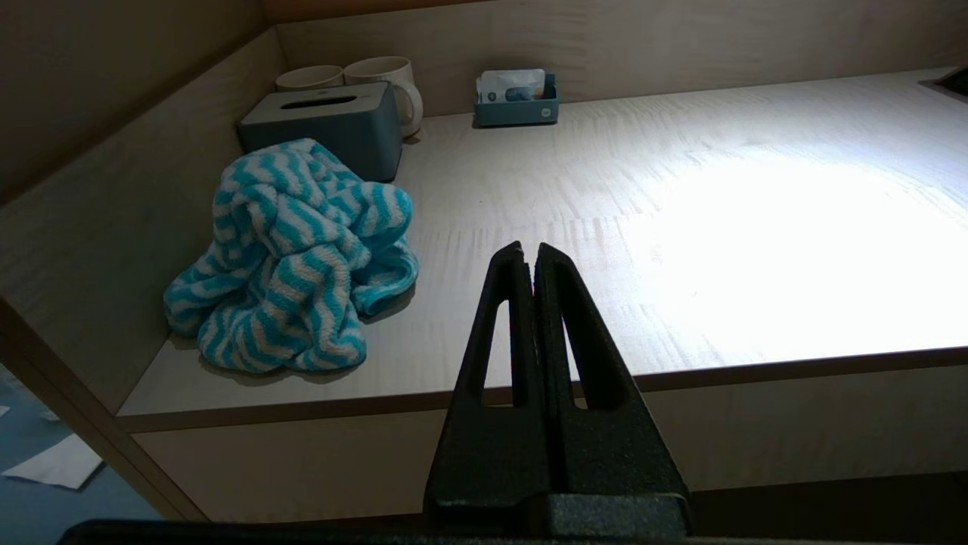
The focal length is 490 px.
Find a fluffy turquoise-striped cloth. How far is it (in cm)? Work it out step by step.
Position in the image: (307, 263)
Endpoints: (214, 224), (373, 314)
Span in the image = √((373 − 214)² + (314 − 224)²) = 183 px
True span ≈ 13.0 cm
Depth = focal length × true span ÷ span in the image = 490 × 13.0 ÷ 183 = 34.8 cm
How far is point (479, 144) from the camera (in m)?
0.641
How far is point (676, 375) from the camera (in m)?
0.326
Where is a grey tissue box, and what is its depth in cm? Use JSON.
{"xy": [344, 116], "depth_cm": 51.6}
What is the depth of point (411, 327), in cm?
38.3
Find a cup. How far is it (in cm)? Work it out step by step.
Position in the image: (307, 78)
Endpoints: (275, 82), (342, 73)
Span in the image = √((342 − 275)² + (82 − 73)²) = 68 px
True span ≈ 8.5 cm
Depth = focal length × true span ÷ span in the image = 490 × 8.5 ÷ 68 = 61.2 cm
